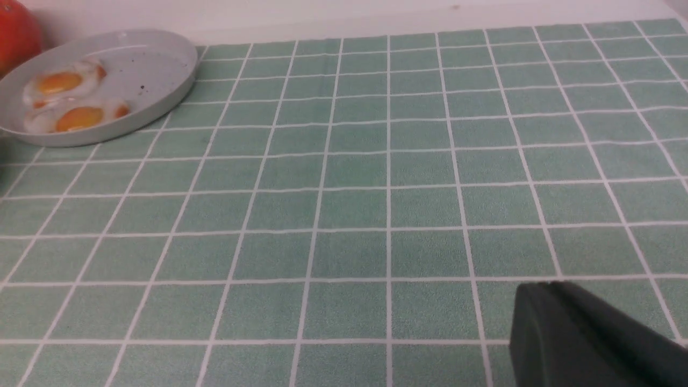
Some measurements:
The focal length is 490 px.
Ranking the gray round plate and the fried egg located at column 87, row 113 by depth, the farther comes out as the gray round plate.
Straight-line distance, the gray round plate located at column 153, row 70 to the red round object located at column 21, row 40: 13.2 centimeters.
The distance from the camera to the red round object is 48.1 centimeters.
